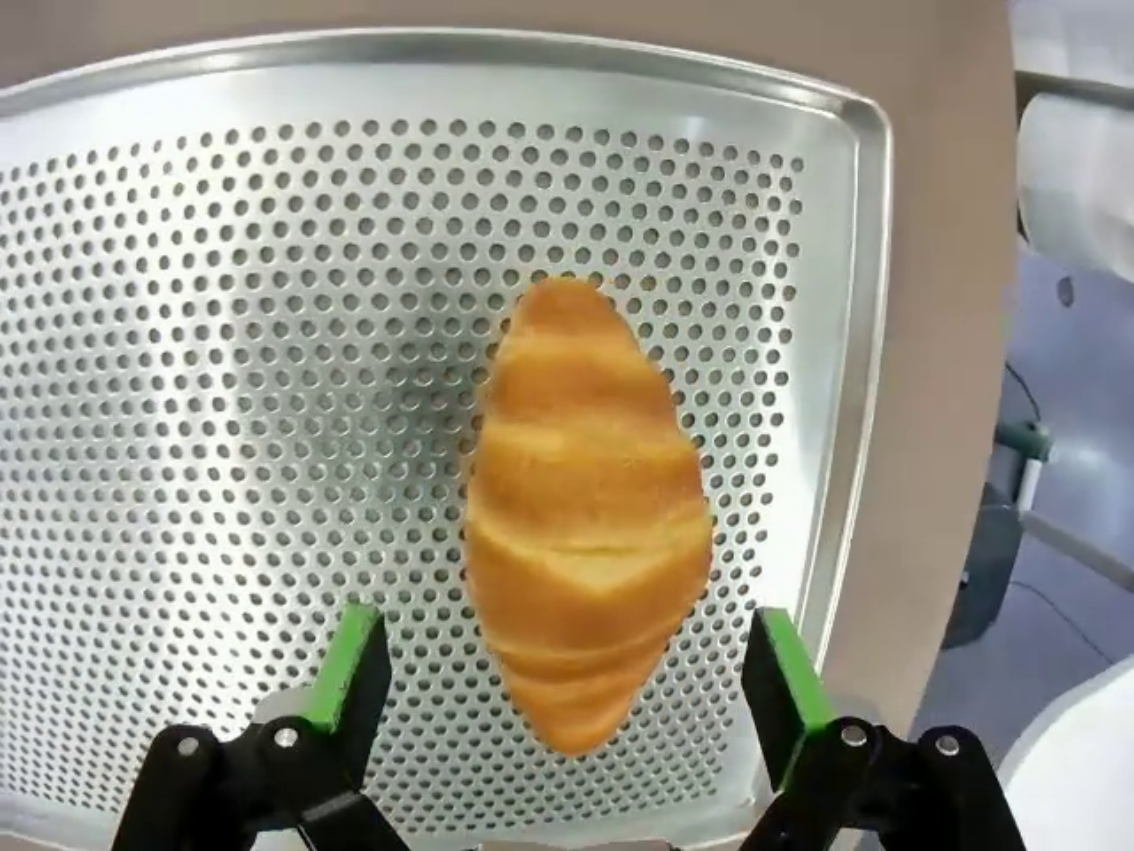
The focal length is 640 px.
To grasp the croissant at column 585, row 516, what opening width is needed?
6.5 cm

